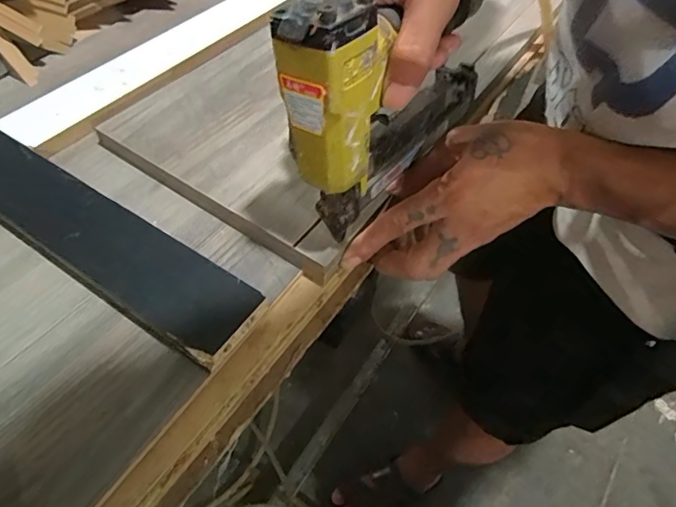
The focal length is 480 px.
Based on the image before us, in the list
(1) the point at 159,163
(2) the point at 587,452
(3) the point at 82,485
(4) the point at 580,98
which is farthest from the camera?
(2) the point at 587,452

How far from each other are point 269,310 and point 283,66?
15.6 cm

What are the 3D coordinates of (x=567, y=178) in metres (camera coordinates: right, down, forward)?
(0.144, -0.048, 0.303)

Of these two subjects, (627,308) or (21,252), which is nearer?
(21,252)

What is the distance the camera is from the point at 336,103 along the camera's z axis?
0.743 feet

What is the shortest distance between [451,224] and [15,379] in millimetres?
277

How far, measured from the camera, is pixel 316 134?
24.2 centimetres

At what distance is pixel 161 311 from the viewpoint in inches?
11.19

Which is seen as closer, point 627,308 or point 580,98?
point 580,98

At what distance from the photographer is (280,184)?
0.35 metres

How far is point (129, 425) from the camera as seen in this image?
0.26 metres

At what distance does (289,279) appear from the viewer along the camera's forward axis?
12.87 inches

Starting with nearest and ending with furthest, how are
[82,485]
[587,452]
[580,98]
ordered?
[82,485]
[580,98]
[587,452]

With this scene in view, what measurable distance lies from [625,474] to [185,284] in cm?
117.0

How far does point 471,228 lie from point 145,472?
0.782ft

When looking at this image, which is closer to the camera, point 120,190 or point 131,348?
point 131,348

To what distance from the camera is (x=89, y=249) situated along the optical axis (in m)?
0.31

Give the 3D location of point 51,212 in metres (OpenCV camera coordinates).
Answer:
(-0.199, -0.029, 0.325)

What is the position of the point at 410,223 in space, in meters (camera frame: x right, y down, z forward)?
(0.047, -0.021, 0.318)

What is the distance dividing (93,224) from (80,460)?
0.15m

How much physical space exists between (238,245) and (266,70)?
0.647ft

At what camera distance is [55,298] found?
0.30 metres

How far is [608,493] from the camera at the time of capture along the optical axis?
106.6 cm
